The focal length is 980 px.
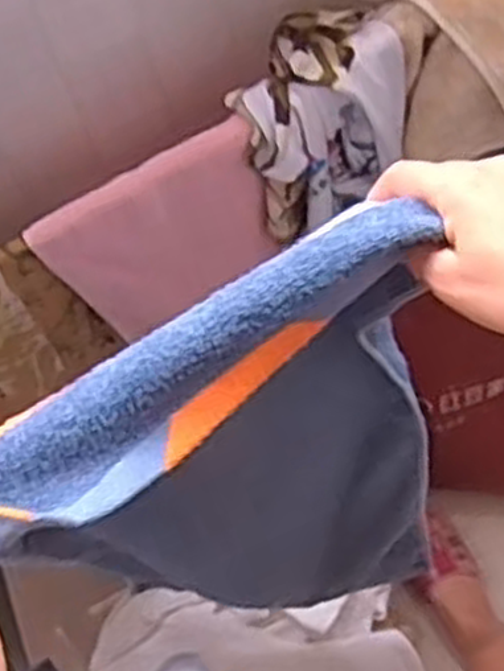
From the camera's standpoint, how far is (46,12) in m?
0.692

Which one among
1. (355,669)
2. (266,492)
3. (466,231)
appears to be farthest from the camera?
(355,669)

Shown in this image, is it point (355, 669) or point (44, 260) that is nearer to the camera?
point (44, 260)

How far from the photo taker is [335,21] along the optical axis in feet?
2.466

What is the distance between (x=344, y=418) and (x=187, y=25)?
0.343 m

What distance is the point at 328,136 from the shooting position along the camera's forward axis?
2.578 feet

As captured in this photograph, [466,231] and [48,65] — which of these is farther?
[48,65]

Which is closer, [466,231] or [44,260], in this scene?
[466,231]

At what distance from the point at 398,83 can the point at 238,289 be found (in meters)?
0.409

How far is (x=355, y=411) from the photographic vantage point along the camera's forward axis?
2.384 ft

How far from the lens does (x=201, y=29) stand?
799 mm

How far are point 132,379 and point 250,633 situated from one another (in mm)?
695

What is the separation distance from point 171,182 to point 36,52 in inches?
5.55

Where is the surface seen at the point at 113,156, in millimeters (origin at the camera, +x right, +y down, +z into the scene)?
(-124, -161, 866)

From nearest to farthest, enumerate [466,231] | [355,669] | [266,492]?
[466,231], [266,492], [355,669]

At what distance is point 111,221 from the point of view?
766mm

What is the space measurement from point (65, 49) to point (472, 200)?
1.390ft

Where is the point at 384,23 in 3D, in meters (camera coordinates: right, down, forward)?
(0.102, -0.243, 0.742)

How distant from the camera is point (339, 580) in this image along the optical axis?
0.961 metres

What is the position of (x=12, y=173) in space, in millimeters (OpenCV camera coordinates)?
(-206, -140, 834)

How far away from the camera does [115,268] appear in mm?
823

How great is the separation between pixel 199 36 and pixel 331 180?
16.6cm

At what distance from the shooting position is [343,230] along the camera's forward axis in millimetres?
438
